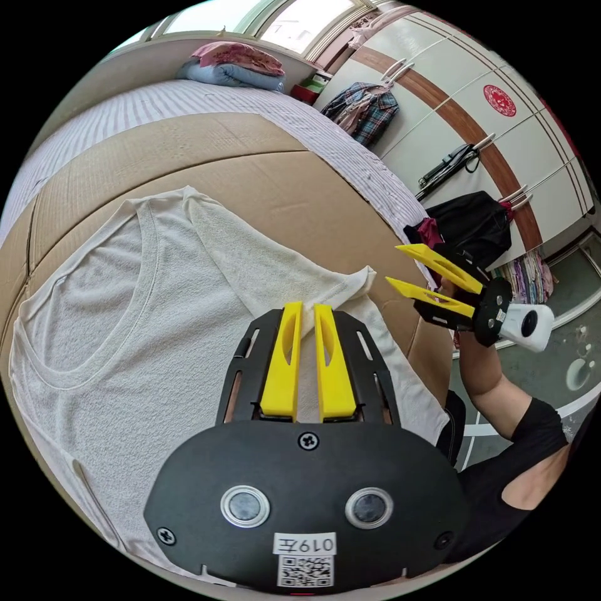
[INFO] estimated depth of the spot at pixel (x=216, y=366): 0.20 m
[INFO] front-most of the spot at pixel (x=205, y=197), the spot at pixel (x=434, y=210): The spot at pixel (x=205, y=197)
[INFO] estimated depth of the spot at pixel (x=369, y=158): 0.93 m
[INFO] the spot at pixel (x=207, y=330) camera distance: 0.21 m
